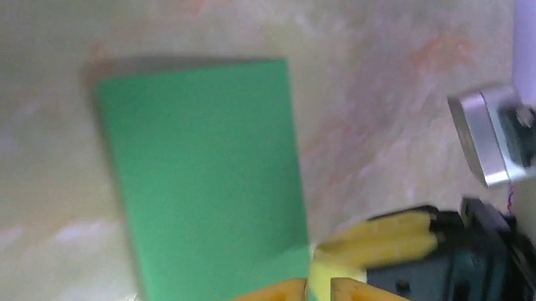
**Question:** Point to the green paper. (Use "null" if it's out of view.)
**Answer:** <198, 181>

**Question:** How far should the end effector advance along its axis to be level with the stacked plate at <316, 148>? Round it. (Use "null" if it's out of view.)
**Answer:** null

